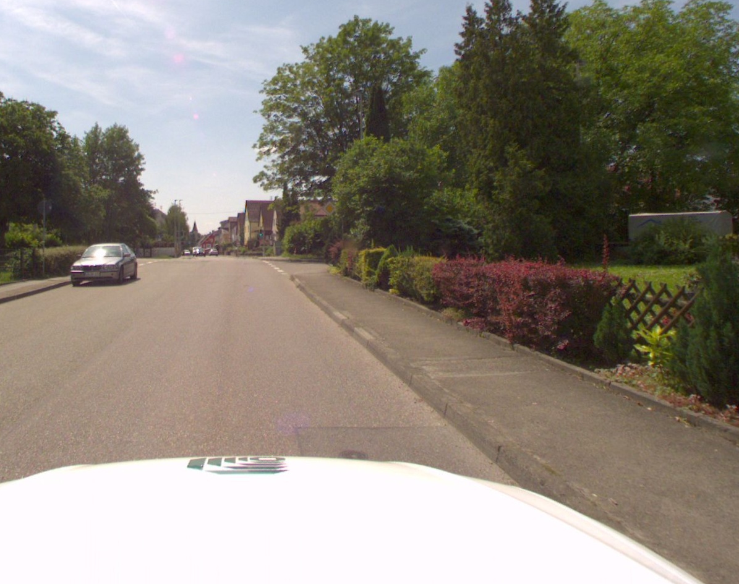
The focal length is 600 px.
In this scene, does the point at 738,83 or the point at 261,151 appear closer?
the point at 738,83

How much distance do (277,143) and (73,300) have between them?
3163 cm

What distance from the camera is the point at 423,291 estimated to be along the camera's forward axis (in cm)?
1099

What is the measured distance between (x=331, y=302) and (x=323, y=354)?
4.91m

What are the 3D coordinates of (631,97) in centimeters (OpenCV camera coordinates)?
(1210, -935, 3182)

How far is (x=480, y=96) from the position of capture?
24.1 meters

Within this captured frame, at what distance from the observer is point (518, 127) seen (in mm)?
23935

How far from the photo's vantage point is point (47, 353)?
7355 millimetres

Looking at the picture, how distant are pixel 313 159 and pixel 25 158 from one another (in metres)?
19.3

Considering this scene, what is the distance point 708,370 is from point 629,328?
1460mm

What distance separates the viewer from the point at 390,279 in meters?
13.3

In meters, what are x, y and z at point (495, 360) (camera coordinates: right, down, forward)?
(1.26, 0.70, 7.07)

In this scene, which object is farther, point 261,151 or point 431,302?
point 261,151

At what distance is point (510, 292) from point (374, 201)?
10430 millimetres

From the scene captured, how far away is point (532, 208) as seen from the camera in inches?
878

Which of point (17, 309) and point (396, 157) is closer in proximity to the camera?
point (17, 309)

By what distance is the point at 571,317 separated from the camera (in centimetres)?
704

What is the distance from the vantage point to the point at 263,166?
46.4 m

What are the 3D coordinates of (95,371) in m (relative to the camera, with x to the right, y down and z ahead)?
(-3.12, 0.93, 6.46)

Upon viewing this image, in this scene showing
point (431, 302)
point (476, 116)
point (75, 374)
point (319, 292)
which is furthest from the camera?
point (476, 116)

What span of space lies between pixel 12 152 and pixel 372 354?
27606 mm

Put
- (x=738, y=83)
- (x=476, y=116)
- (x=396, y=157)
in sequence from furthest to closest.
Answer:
1. (x=738, y=83)
2. (x=476, y=116)
3. (x=396, y=157)

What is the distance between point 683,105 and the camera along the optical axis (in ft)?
97.7
